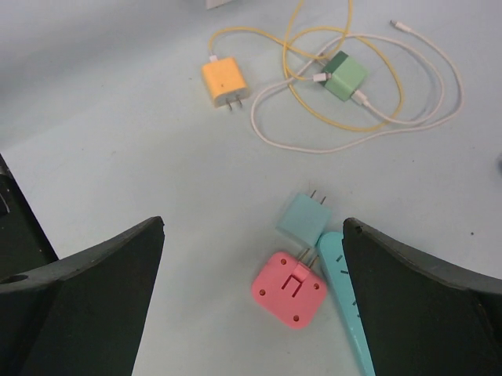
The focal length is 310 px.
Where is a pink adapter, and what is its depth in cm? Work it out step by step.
Position in the image: (286, 287)
Opposite edges: (272, 313), (315, 257)
Size in pixels = √((315 - 272)² + (313 - 257)²) = 71 px
True size ≈ 7.1 cm
Distance = focal length · true size / size in pixels = 310 · 7.1 / 71 = 31.0 cm
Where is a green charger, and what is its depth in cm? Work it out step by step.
Position in the image: (347, 74)
Opposite edges: (330, 91), (354, 60)
Size in pixels = √((354 - 330)² + (91 - 60)²) = 39 px
True size ≈ 4.5 cm
Distance = focal length · true size / size in pixels = 310 · 4.5 / 39 = 35.8 cm
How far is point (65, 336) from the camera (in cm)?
7.3
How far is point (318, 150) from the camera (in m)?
0.36
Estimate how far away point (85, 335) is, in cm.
8.2
